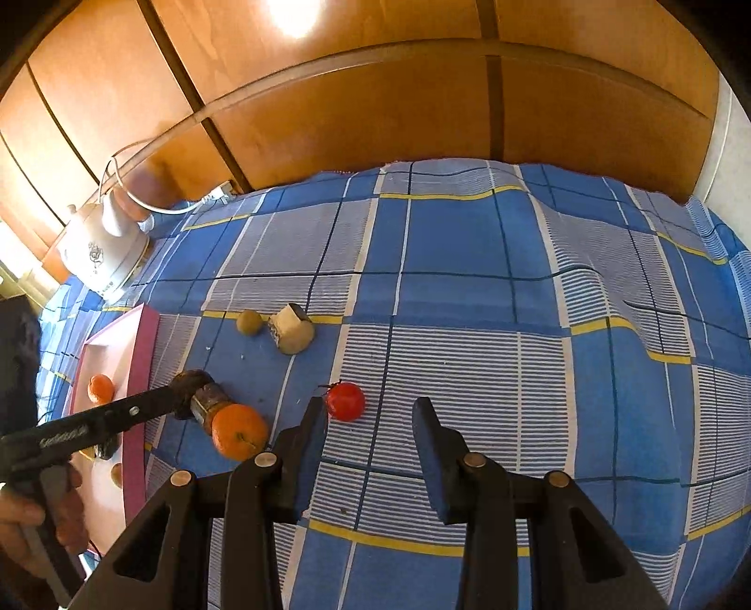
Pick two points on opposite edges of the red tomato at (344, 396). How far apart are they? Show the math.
Actual span ≈ 2.6 cm
Edges: (344, 382), (344, 421)
Span in pixels = 421 − 382 = 39 px
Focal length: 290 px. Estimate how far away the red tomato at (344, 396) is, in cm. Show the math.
Distance = focal length × actual span ÷ span in pixels = 290 × 2.6 ÷ 39 = 19.3 cm
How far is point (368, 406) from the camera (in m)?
0.195
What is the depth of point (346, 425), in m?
0.191
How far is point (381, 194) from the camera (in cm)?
30.1
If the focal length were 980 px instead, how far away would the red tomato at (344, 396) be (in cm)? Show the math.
Distance = focal length × actual span ÷ span in pixels = 980 × 2.6 ÷ 39 = 65.3 cm
